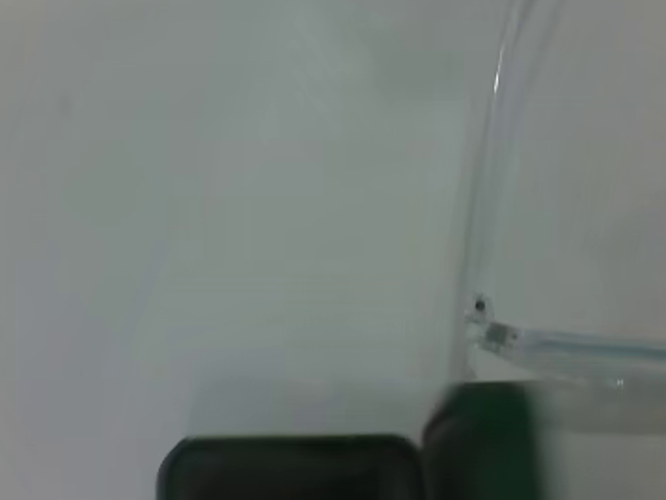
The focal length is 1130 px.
In camera coordinates, the surface at (441,334) has a depth of 11.7 inches.
The distance from the camera to the surface at (140,467) is 12.5 inches.
The camera sees the surface at (275,370) at a depth of 12.2 inches.
